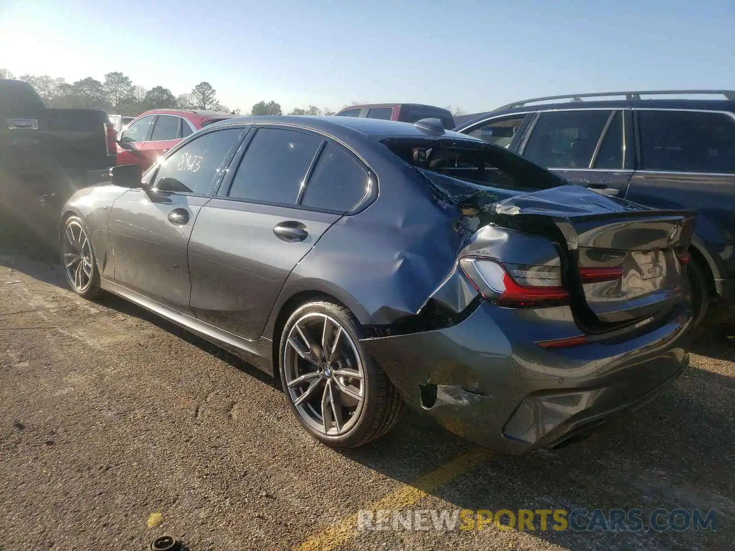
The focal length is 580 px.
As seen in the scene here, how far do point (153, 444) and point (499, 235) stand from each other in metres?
1.93

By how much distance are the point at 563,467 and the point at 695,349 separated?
2.32 meters

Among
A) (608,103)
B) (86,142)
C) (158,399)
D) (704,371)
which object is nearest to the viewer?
(158,399)

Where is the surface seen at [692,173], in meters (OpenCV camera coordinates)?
(2.32, -0.73, 4.13)

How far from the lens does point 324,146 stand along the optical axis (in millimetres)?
3137

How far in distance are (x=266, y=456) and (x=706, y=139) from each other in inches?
148

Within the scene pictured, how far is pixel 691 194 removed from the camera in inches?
159

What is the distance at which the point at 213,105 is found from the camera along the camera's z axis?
38.0 meters

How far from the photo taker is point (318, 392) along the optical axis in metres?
2.98

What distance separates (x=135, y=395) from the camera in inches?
132

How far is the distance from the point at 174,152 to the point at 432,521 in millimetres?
3085

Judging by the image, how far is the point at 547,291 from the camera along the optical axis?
2.27 m

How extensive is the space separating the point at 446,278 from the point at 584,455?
127 cm

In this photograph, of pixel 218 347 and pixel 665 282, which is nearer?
pixel 665 282

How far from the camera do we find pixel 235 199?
3.45 metres

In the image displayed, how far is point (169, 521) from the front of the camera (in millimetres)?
2289

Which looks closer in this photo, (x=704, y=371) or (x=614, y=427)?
(x=614, y=427)

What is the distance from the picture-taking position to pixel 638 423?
3.20 m

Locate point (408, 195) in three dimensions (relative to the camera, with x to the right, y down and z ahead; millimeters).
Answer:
(188, -369, 2647)

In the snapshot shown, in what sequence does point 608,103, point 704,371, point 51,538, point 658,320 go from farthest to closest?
point 608,103
point 704,371
point 658,320
point 51,538

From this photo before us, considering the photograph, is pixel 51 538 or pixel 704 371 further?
pixel 704 371

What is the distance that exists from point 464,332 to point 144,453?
5.40ft

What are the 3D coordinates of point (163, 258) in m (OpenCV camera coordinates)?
(-1.35, -0.12, 3.82)
